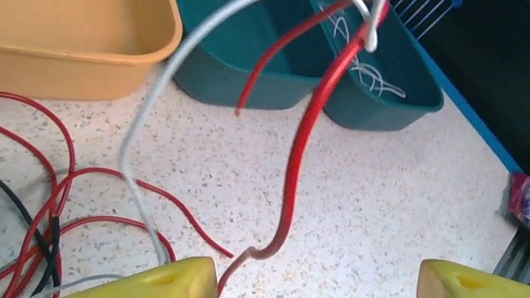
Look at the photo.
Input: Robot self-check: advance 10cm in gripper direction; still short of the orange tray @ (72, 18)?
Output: Yes
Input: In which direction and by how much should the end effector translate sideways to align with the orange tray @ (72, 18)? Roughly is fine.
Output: 20cm left
